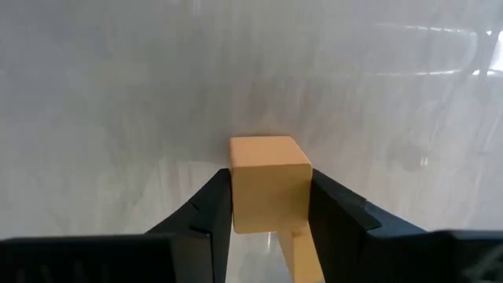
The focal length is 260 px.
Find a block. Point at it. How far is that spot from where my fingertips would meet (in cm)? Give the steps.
Where the fingertips would meet: pixel (274, 182), depth ≈ 10.9 cm
Block: pixel (271, 169), depth ≈ 9.6 cm
Ahead = object depth − fingertip depth = 9.6 − 10.9 = -1.3 cm
Right of the fingertips ≈ -0.3 cm
Down from the fingertips ≈ -0.7 cm
Total distance = √(ahead² + right² + down²) = √((-1.3)² + (-0.3)² + (-0.7)²) = 1.5 cm
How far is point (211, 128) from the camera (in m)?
0.119
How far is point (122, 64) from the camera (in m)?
0.106
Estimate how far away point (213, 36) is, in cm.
10.7
